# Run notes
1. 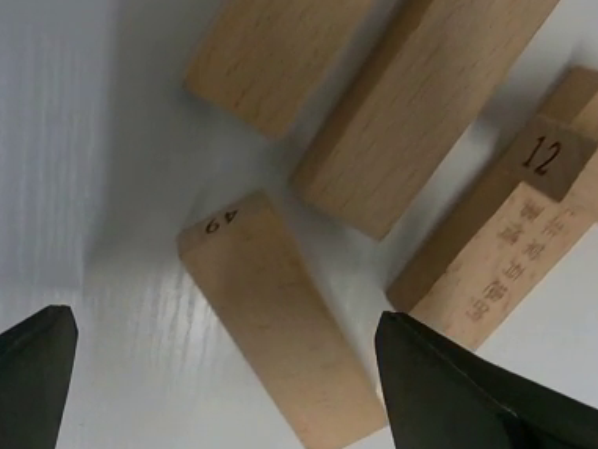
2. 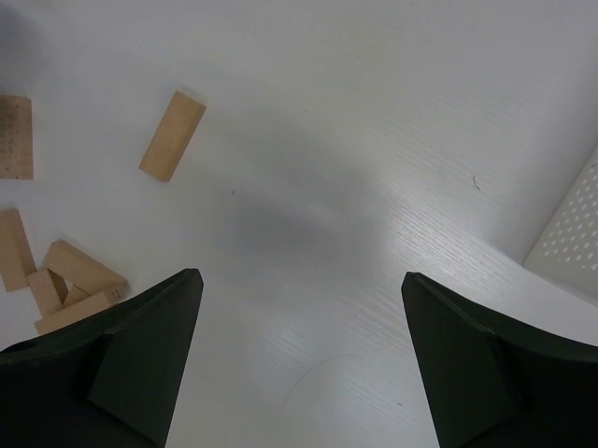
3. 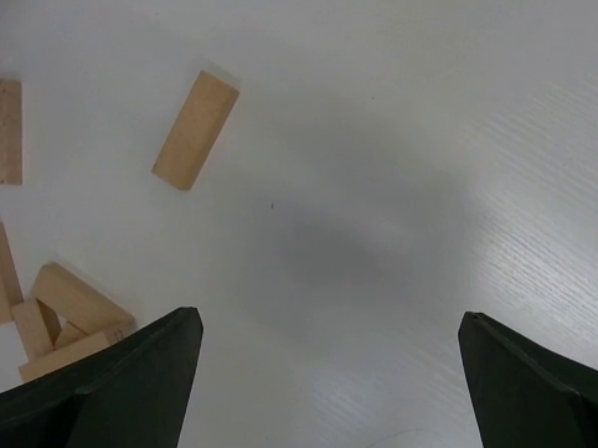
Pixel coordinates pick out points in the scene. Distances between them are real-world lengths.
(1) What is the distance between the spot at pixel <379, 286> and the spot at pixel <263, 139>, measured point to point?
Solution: roughly 12.2 centimeters
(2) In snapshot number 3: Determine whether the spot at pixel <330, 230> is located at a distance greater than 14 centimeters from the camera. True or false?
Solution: True.
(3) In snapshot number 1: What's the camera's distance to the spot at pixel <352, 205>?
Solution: Roughly 14.7 centimeters from the viewpoint.
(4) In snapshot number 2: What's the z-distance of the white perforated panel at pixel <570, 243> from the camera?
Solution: The camera is 25.1 centimeters from the white perforated panel at pixel <570, 243>.
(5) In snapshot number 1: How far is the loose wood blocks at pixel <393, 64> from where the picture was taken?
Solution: The camera is 13.6 centimeters from the loose wood blocks at pixel <393, 64>.
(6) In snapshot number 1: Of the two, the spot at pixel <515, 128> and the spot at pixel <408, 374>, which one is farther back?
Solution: The spot at pixel <515, 128>.
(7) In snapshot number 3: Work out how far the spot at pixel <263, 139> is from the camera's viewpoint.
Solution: Somewhere near 32.6 centimeters.
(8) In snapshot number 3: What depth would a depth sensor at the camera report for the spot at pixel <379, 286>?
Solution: Its depth is about 30.7 centimeters.
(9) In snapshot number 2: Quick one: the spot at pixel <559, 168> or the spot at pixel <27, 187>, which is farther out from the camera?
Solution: The spot at pixel <27, 187>, I'd say.
